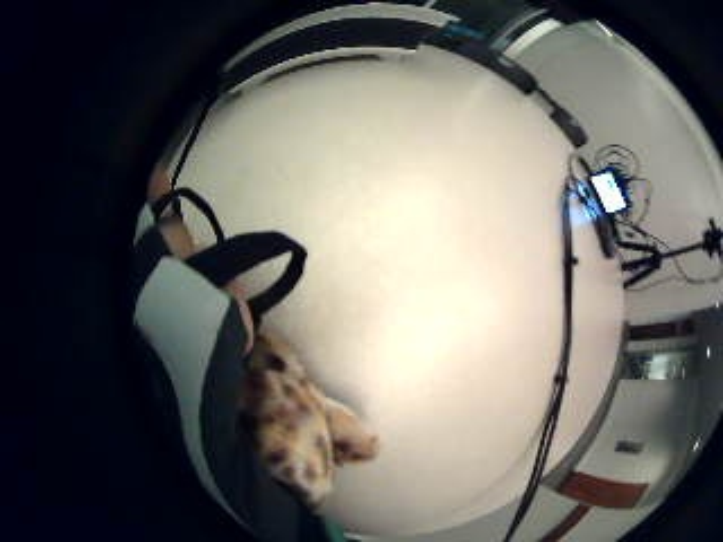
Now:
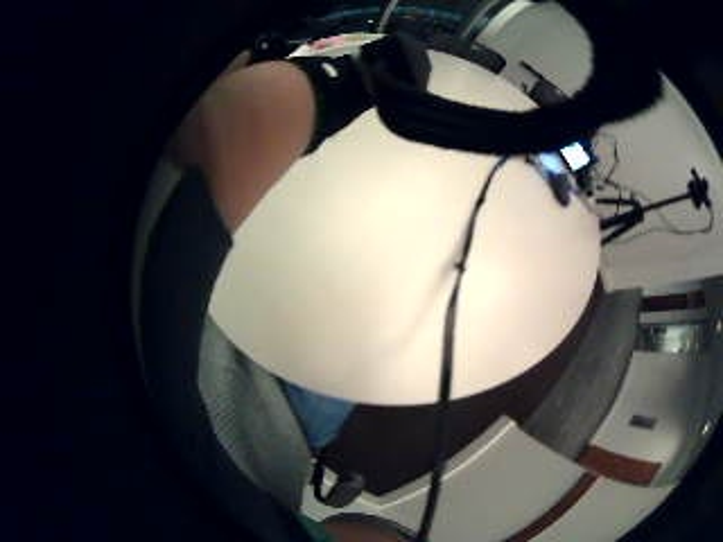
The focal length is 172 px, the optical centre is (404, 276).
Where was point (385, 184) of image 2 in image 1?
[454, 240]
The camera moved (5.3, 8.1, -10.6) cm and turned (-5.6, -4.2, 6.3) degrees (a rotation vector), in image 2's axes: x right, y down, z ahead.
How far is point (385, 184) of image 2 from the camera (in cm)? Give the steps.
Match in image 1: (454, 240)
Lens distortion: too large to triangulate
Depth by eye ≈ 18.9 cm
